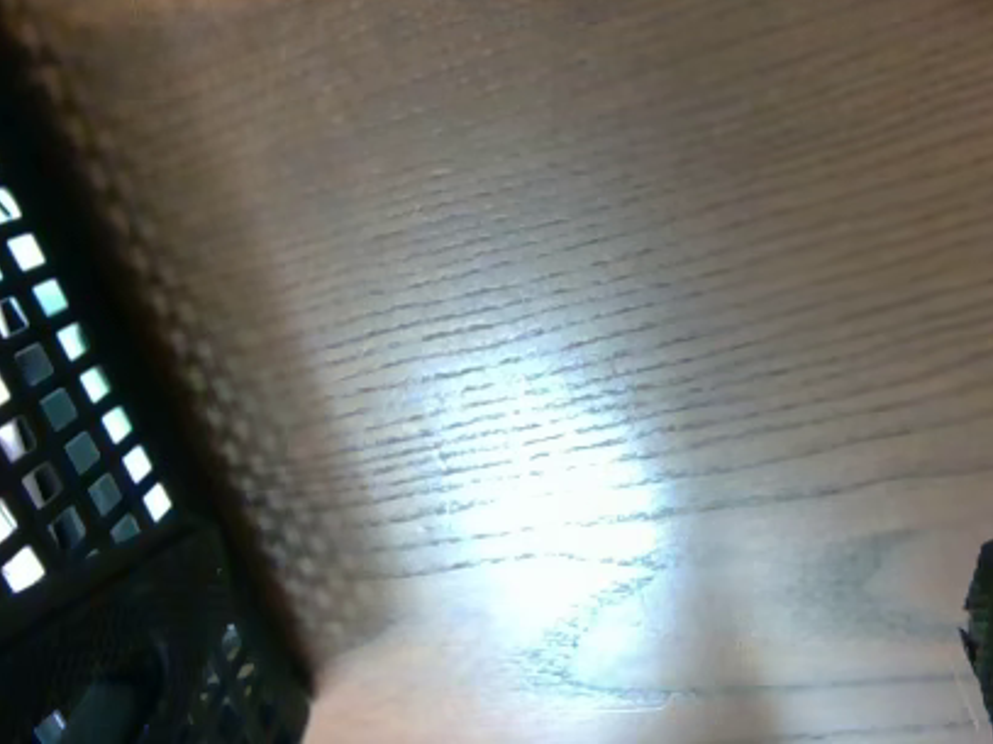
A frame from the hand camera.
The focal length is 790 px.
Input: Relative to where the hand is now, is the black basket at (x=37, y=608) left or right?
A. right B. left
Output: B
